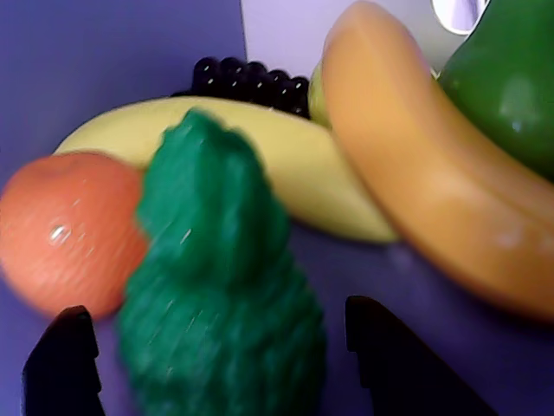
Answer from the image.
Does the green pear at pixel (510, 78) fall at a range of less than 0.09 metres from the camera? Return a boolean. False
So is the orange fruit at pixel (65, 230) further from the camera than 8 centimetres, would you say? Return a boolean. True
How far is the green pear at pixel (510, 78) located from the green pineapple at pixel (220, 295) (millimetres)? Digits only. 129
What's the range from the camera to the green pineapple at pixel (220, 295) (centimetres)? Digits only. 10.0
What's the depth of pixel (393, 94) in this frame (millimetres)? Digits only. 166
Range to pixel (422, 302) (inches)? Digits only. 6.3
